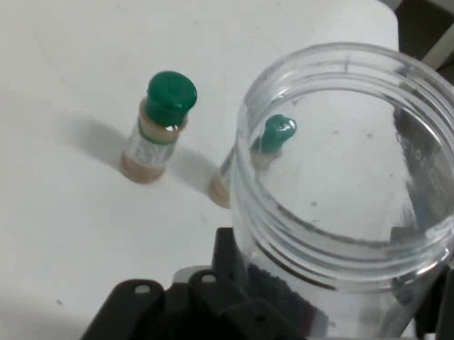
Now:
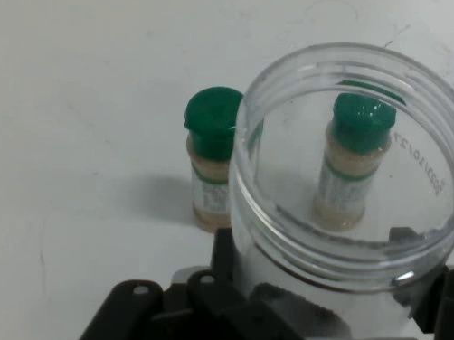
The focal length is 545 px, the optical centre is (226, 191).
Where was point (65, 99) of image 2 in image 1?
[34, 35]
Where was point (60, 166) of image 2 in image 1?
[18, 88]
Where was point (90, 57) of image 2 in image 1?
[64, 8]
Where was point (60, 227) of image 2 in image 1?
[8, 136]
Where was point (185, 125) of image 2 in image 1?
[147, 91]
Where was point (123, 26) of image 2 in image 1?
out of view
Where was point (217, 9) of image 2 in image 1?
[178, 10]
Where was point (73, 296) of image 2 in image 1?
[8, 192]
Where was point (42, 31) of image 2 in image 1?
out of view
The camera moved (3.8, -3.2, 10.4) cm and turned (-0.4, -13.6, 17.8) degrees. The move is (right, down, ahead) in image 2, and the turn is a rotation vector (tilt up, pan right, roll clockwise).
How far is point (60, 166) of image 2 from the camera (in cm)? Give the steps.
Same point in image 1: (18, 88)
Lens distortion: small
Without the rotation = (18, 88) rotated by (0.4, 13.6, -17.8) degrees = (134, 136)
Disparity in x = 134 - 60 = 74 px
Pixels from centre = 134 - 226 = -92 px
Depth = (focal length × move right - pixels from centre × move ahead) / disparity = (545 × 3.8 - (-92) × 10.4) / 74 = (2071 - (-956.8)) / 74 = 3027.8 / 74 = 40.9 cm
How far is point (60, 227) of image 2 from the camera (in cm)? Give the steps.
Same point in image 1: (8, 136)
Lens distortion: small
Without the rotation = (8, 136) rotated by (0.4, 13.6, -17.8) degrees = (139, 182)
Disparity in x = 139 - 60 = 79 px
Pixels from centre = 139 - 226 = -87 px
Depth = (focal length × move right - pixels from centre × move ahead) / disparity = (545 × 3.8 - (-87) × 10.4) / 79 = (2071 - (-904.8)) / 79 = 2975.8 / 79 = 37.7 cm
